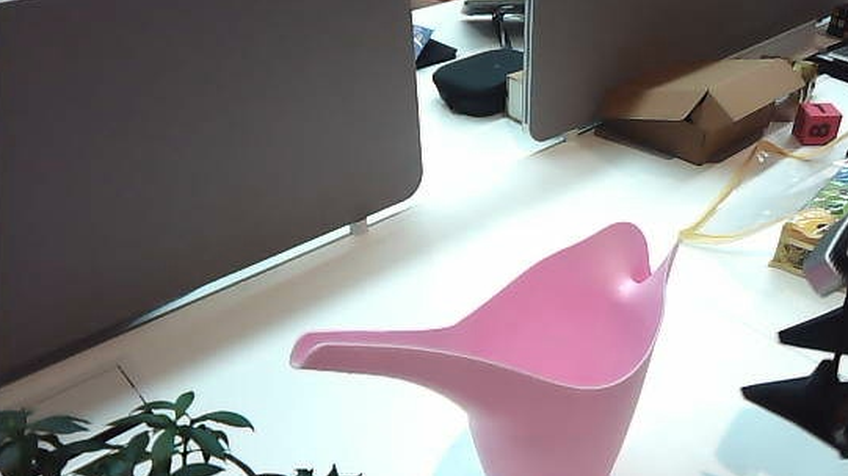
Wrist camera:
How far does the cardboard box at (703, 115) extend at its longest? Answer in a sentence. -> My estimate is 277 mm.
